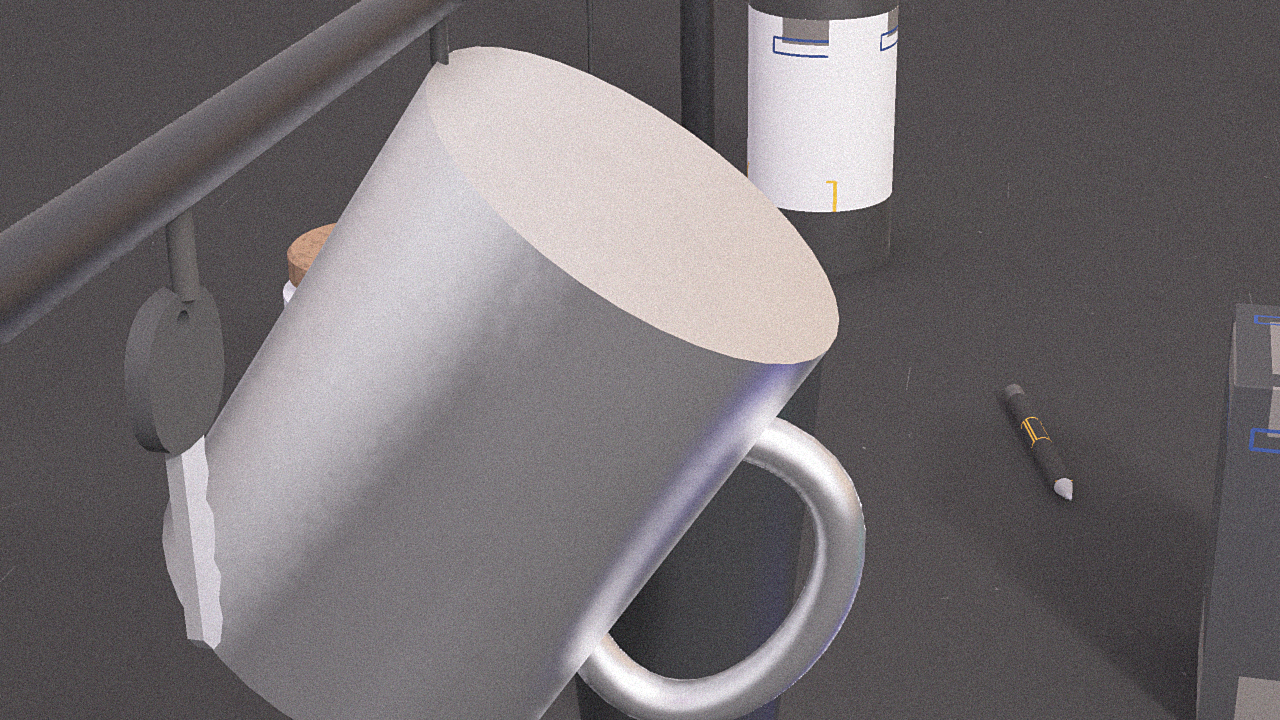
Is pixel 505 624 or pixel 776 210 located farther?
pixel 776 210

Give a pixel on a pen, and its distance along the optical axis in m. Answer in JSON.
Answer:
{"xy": [1039, 441], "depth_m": 0.973}

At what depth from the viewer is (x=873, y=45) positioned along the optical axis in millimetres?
1167

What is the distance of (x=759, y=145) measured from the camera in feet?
3.951

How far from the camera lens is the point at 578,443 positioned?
347mm

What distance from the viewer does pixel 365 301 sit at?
1.162 ft

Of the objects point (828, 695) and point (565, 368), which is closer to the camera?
point (565, 368)

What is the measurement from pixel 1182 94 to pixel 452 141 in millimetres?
1314

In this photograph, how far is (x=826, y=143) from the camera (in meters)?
1.181

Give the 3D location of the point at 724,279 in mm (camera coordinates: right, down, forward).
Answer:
(15, -15, 365)

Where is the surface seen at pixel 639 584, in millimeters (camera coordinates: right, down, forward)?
(0, 43, 388)

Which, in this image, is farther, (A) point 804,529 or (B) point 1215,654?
(A) point 804,529

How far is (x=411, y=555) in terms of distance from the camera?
0.360 metres

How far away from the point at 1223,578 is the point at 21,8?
1.468 m

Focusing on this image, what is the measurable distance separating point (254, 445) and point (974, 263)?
89.9cm

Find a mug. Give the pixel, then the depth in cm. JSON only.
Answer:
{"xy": [518, 414], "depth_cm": 34.4}

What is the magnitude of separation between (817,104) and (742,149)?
281mm

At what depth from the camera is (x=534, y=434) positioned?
0.346 metres

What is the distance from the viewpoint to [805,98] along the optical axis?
1173mm
